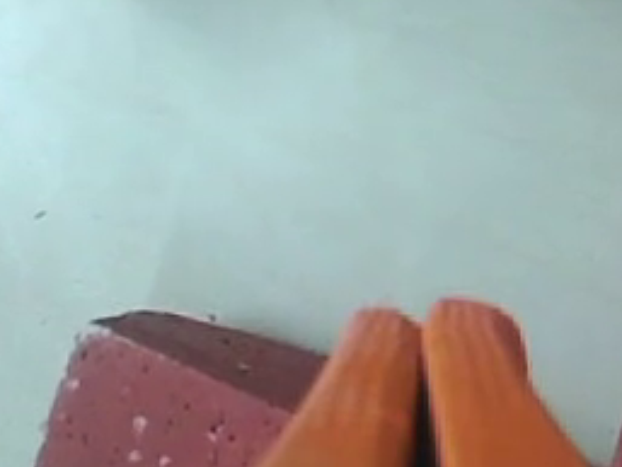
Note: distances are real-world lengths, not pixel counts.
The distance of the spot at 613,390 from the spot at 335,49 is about 11 cm.
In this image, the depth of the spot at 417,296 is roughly 30 cm.
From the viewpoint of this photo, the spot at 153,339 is 29 cm away.
